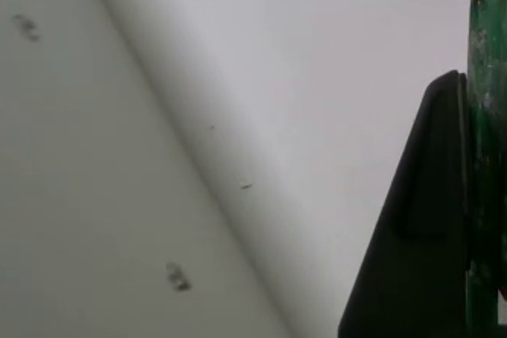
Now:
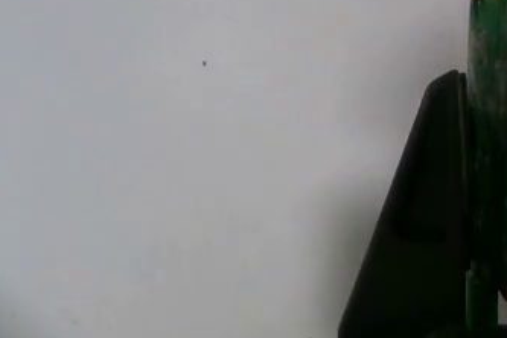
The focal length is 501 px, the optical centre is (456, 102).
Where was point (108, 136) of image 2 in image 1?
[297, 1]
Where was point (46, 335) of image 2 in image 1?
[234, 115]
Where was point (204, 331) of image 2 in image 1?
[328, 135]
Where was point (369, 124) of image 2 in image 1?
[458, 27]
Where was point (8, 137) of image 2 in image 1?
out of view
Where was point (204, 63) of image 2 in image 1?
out of view
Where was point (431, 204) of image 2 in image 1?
on the gripper
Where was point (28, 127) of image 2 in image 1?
out of view
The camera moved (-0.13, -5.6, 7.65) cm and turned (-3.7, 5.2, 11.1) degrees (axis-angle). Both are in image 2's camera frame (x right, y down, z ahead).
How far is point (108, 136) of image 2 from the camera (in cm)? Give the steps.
Same point in image 1: (297, 1)
Lens distortion: small
Without the rotation = (297, 1) rotated by (3.7, -5.2, -11.1) degrees = (222, 2)
Disparity in y = 2 - 136 = -134 px
Pixels from centre = 2 - 102 = -100 px
Depth = (focal length × move down - pixels from centre × move ahead) / disparity = (501 × (-5.6) - (-100) × 7.65) / (-134) = (-2805.6 - (-765)) / (-134) = -2040.6 / (-134) = 15.2 cm
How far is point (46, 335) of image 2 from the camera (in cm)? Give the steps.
Same point in image 1: (234, 115)
Lens distortion: small
Without the rotation = (234, 115) rotated by (3.7, -5.2, -11.1) degrees = (182, 132)
Disparity in y = 132 - 335 = -203 px
Pixels from centre = 132 - 102 = 30 px
Depth = (focal length × move down - pixels from centre × move ahead) / disparity = (501 × (-5.6) - 30 × 7.65) / (-203) = (-2805.6 - 229.5) / (-203) = -3035.1 / (-203) = 15.0 cm
